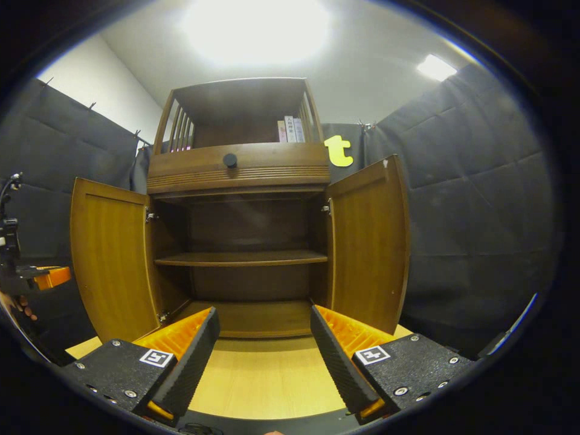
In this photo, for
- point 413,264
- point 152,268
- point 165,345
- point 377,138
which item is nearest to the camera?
point 165,345

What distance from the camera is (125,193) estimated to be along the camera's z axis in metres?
0.36

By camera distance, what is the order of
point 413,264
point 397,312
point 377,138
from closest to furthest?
point 397,312
point 413,264
point 377,138

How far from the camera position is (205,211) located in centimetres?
85.2

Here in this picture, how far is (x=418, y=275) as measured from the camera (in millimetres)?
775

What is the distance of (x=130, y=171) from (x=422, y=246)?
6.459 feet

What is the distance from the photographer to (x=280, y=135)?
0.81 meters

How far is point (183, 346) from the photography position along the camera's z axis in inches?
3.01

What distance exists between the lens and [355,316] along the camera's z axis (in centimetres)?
39.5

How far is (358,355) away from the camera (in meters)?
0.07

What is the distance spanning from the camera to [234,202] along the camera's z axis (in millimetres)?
872

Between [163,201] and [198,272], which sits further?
[198,272]

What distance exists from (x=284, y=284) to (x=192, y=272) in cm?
46.3

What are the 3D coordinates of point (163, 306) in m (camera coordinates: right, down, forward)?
(-0.418, 0.344, 0.491)

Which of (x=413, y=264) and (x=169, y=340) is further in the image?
(x=413, y=264)

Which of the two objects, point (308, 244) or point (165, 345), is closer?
point (165, 345)

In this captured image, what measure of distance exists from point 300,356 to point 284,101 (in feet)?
3.79

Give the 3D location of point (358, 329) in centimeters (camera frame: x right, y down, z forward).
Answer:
(4.6, 7.8, 9.8)

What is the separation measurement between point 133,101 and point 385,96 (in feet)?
7.57

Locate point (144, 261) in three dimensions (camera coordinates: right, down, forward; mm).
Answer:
(-418, 147, 433)

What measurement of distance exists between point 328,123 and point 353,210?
133.7 cm

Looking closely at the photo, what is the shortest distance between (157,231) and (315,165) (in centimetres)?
54.8

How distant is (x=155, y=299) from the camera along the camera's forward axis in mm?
449
